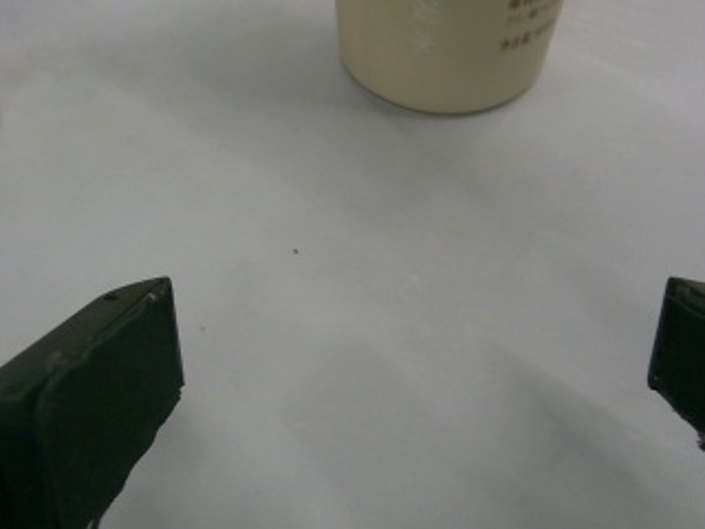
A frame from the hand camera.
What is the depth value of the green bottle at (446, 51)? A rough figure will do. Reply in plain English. From the viewpoint of this photo, the green bottle at (446, 51) is 145 millimeters away.
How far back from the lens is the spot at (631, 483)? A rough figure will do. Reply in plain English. Relative to the camera, the spot at (631, 483) sits at a depth of 107 millimeters.
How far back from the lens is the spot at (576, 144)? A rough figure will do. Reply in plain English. The camera's distance to the spot at (576, 144) comes out to 158 millimeters.
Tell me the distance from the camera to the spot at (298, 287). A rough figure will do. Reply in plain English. In this image, the depth of the spot at (298, 287) is roughly 137 millimeters.
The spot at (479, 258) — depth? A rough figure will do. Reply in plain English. The spot at (479, 258) lies at roughly 139 millimeters from the camera.
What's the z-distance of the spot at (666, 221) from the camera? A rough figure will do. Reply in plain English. From the viewpoint of this photo, the spot at (666, 221) is 142 millimeters away.
